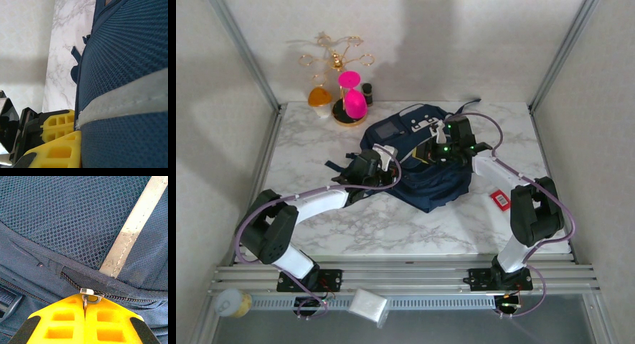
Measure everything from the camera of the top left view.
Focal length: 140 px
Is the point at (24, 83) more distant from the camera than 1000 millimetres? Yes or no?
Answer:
No
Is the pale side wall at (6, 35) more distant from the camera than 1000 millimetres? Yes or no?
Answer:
No
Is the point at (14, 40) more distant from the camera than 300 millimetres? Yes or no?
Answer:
Yes
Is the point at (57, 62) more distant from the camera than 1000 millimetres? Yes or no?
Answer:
No
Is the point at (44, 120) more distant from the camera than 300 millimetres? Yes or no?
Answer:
No
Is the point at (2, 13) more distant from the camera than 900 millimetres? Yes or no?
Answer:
No
